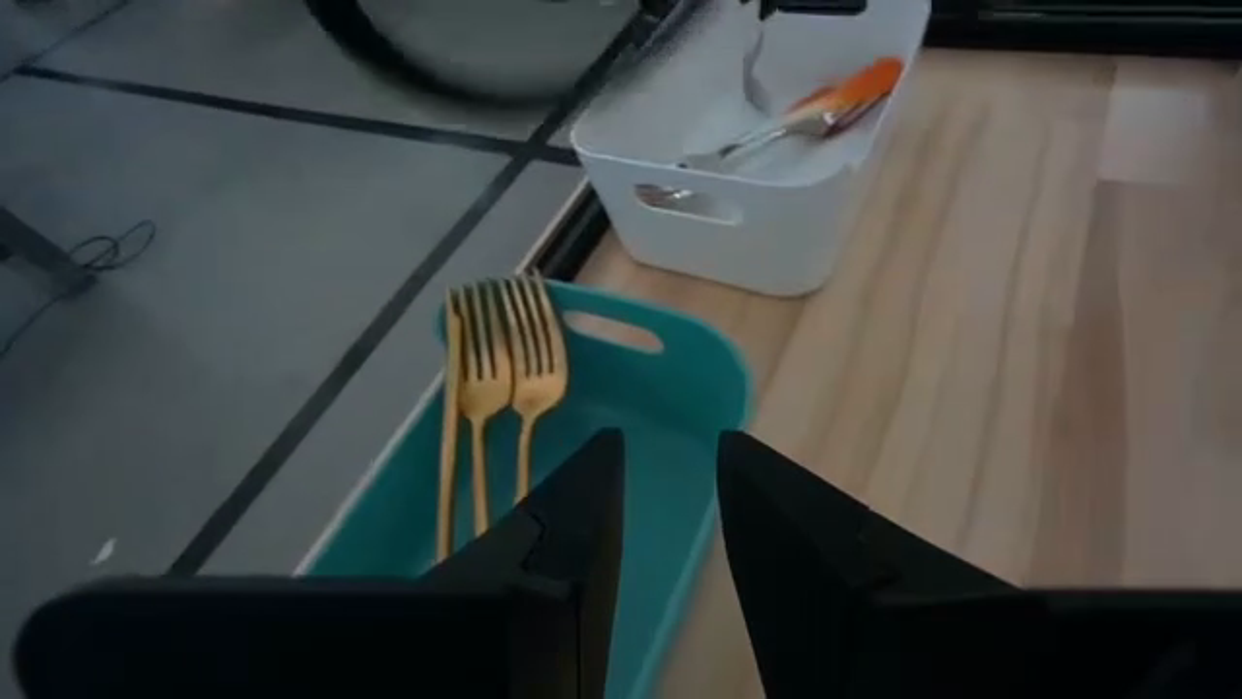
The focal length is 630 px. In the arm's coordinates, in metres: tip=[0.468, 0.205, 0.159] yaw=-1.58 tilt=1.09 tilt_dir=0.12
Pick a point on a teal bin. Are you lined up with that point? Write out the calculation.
Teal bin: at (678, 389)
Going straight down, the gripper lands at: (754, 693)
Error right in the image ≈ -0.014 m
Error up in the image ≈ 0.103 m
Image right, in the arm's axes = (cos(yaw), sin(yaw)) = (cos(-1.58), sin(-1.58)) = (-0.009, -1.000)
Image up, in the arm's axes = (-sin(yaw), cos(yaw)) = (1.000, -0.009)
Move = error right · image right + error up · image up = -0.014 · (-0.009, -1.000) + 0.103 · (1.000, -0.009) = (0.103, 0.013) m
Target = tip + move = (0.468, 0.205) + (0.103, 0.013) = (0.571, 0.218) m
Length of the move = √(0.103² + 0.013²) = 0.104 m
Lined up (within 0.02 m)? 0.104 ≥ 0.02, so no
